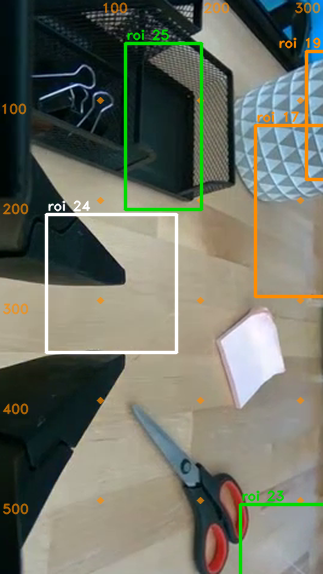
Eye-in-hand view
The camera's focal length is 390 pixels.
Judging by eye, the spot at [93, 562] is 26.2cm from the camera.
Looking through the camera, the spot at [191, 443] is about 33.8cm away.
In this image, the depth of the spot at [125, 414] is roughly 28.7cm.
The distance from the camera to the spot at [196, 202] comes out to 35.7cm.
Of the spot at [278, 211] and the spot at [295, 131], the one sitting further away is the spot at [278, 211].
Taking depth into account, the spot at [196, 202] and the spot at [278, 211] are 16.1cm apart.
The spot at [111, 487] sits 27.5cm from the camera.
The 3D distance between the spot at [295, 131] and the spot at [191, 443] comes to 29.3cm.
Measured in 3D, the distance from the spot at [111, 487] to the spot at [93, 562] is 4.5cm.
